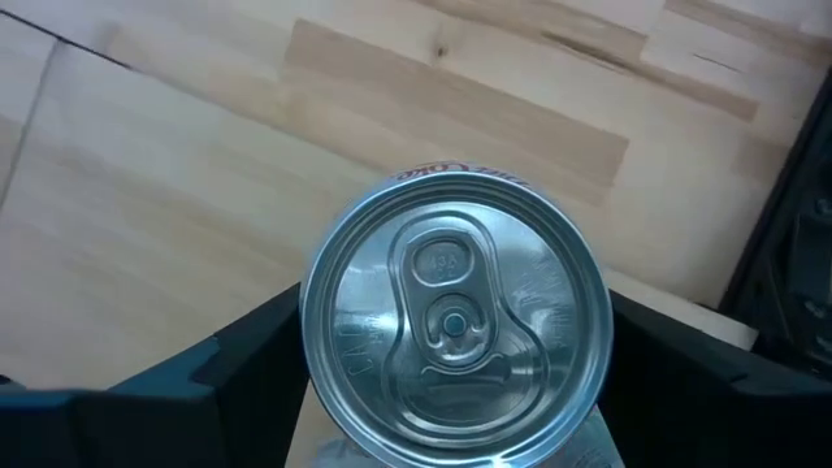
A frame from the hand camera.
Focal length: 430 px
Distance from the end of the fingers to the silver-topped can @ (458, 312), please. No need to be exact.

2 cm from the fingertips.

